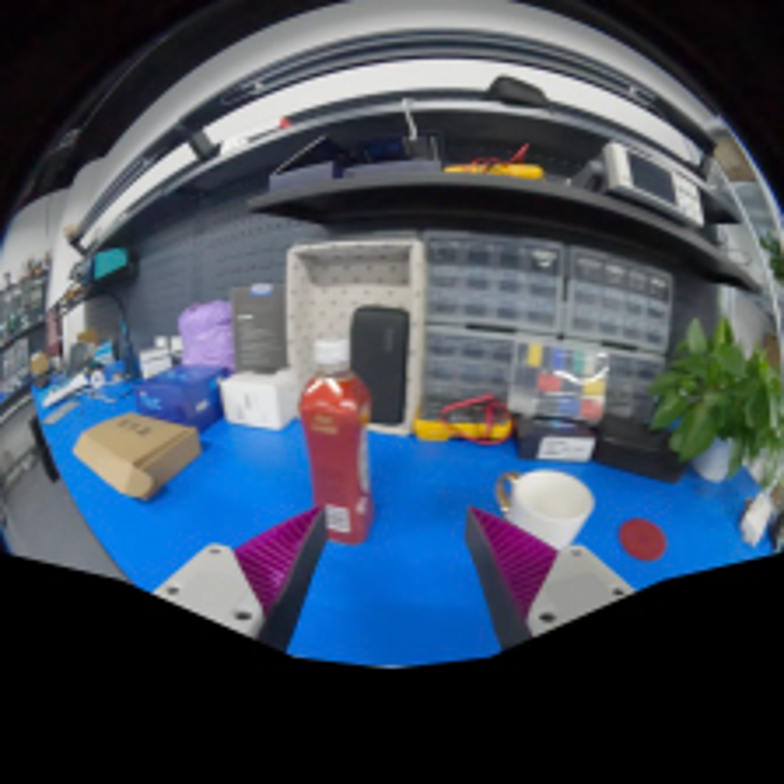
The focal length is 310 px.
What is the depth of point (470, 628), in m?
0.206
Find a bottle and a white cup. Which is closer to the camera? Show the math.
Bottle: pixel (337, 404), depth ≈ 25.6 cm
White cup: pixel (554, 509), depth ≈ 30.0 cm
Compare the depths: 25.6 < 30.0
Closer: bottle
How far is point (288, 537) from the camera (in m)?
0.115
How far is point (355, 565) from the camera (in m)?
0.286
